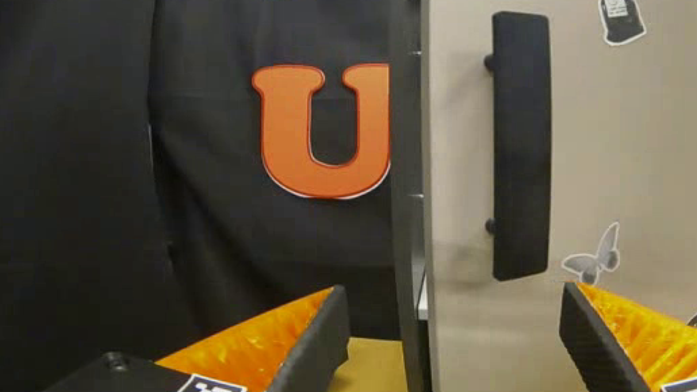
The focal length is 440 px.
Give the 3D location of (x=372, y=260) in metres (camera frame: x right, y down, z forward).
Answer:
(0.042, 0.143, 0.840)

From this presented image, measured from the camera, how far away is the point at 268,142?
0.845m

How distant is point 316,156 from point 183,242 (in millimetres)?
405

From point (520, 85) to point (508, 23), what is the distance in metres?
0.048

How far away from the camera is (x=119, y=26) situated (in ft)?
2.430

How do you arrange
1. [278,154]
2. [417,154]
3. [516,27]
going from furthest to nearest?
[278,154]
[417,154]
[516,27]

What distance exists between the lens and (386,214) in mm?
815

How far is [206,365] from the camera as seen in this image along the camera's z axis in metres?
0.112

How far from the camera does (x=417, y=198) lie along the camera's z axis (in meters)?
0.347

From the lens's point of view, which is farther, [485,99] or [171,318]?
[171,318]

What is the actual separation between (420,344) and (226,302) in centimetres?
68.5

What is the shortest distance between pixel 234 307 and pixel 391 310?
1.190 ft

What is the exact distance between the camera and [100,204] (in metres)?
0.786

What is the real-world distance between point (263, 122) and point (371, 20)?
1.018ft

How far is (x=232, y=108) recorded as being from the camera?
849 millimetres

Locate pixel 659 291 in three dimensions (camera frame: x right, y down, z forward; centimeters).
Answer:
(24.5, 10.7, 28.7)

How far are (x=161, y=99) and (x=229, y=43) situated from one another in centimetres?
20.3

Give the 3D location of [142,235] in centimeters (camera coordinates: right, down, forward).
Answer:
(-44.8, 11.9, 86.5)

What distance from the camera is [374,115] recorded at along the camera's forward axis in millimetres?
786

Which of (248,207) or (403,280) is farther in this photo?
(248,207)

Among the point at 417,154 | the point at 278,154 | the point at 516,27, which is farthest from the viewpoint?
the point at 278,154

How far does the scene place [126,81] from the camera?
785mm

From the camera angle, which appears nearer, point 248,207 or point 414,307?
point 414,307
